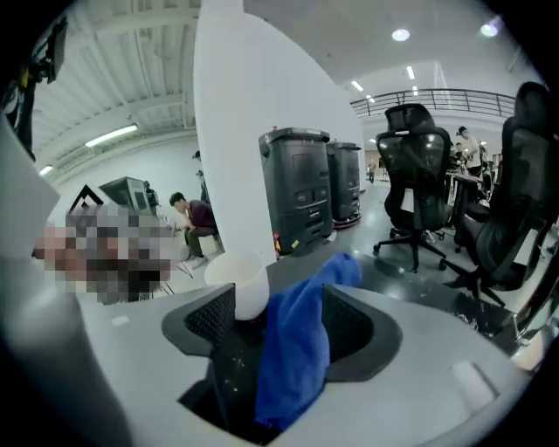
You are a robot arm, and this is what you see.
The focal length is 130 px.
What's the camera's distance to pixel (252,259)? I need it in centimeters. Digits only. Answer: 17.3
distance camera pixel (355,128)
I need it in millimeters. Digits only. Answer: 2551
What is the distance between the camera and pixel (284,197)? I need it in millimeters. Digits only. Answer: 913
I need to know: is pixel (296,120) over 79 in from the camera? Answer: no
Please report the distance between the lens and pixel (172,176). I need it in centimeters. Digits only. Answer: 280.8
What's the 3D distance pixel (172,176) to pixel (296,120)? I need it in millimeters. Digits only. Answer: 3342
